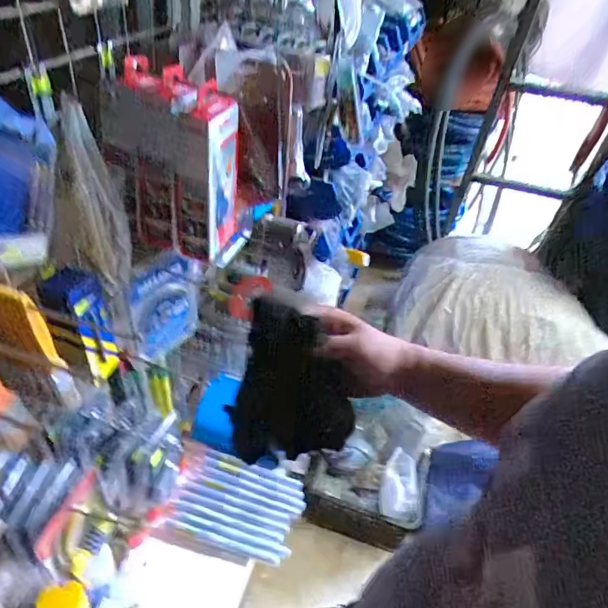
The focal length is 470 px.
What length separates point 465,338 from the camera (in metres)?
1.552

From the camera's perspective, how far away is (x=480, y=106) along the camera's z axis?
221.0 centimetres

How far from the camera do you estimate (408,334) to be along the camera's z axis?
163.1cm

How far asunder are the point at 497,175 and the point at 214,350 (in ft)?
6.002

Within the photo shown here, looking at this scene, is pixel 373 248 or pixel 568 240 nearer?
pixel 568 240

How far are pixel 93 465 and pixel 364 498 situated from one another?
890 mm

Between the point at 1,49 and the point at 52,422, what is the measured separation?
0.448 m

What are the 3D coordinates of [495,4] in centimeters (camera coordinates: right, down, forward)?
(74.6, -116.9, 184.2)

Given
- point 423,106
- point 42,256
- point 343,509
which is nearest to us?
point 42,256

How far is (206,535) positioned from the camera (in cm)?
100.6

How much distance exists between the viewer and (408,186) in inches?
82.28

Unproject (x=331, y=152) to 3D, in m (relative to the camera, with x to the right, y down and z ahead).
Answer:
(0.063, -0.355, 1.102)

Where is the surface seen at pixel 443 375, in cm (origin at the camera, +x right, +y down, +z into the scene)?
(13.8, 7.0, 46.7)

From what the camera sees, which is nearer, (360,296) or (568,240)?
(568,240)

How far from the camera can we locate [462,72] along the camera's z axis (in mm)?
2016

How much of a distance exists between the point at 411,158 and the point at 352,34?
118.5 cm

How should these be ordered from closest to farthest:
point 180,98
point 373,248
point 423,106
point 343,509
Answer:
point 180,98, point 343,509, point 423,106, point 373,248

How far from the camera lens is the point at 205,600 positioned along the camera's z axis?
3.991 ft

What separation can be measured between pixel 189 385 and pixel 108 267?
0.584 metres

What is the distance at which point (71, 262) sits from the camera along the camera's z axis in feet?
1.863

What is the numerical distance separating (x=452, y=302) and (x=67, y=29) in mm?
1382

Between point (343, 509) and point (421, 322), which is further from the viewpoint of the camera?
point (421, 322)

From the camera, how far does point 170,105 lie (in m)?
0.537
